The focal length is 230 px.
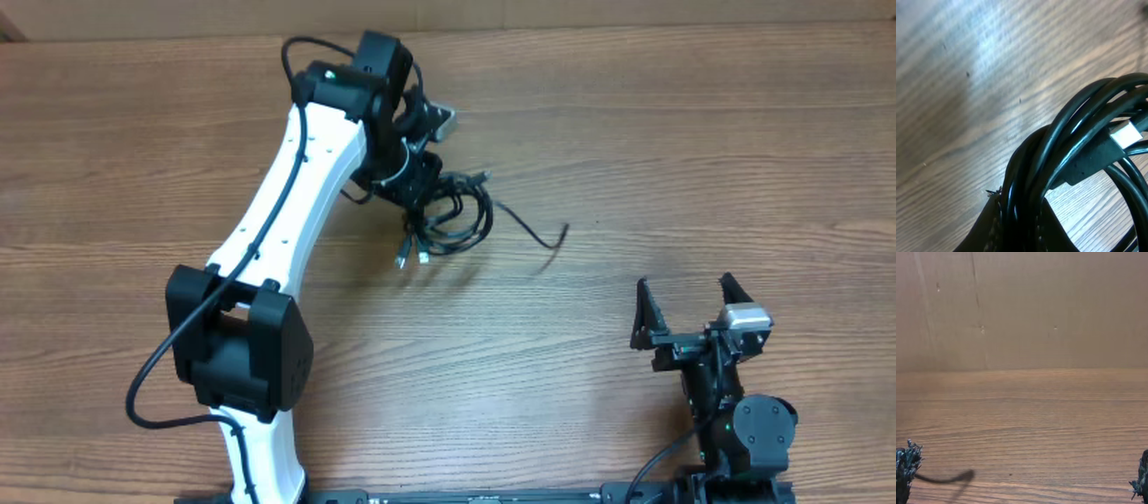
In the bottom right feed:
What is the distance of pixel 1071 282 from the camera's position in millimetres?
539

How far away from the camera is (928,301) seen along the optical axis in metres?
0.59

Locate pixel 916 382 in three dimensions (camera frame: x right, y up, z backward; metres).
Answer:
(-0.278, -0.013, -0.612)

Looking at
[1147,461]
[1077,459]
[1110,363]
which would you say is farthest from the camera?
[1110,363]

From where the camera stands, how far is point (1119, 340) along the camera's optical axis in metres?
0.58

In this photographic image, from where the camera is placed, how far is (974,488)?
303 mm

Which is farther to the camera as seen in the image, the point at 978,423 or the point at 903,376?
the point at 903,376

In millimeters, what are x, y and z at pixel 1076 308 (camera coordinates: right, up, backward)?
(135, 173, -562)

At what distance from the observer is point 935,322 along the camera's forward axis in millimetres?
617

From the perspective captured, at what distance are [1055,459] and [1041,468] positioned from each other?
2.6 centimetres

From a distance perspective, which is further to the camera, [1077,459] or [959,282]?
[959,282]

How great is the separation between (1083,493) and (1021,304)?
44.7 centimetres

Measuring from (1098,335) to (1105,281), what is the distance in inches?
5.07

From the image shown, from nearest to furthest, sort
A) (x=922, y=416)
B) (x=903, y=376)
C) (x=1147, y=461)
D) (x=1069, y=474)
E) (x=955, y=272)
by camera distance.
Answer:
(x=1147, y=461), (x=1069, y=474), (x=922, y=416), (x=955, y=272), (x=903, y=376)

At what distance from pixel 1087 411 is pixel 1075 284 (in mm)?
306

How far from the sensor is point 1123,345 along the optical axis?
23.09 inches

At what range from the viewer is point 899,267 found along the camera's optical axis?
22.40 inches

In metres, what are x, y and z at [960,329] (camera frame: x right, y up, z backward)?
(-0.166, 0.131, -0.618)

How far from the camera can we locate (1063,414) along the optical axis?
1.421ft

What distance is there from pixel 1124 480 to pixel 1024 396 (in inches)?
10.46

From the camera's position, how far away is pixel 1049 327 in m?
0.59

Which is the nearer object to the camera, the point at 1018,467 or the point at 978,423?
the point at 1018,467

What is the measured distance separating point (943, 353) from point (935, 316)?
0.340 feet
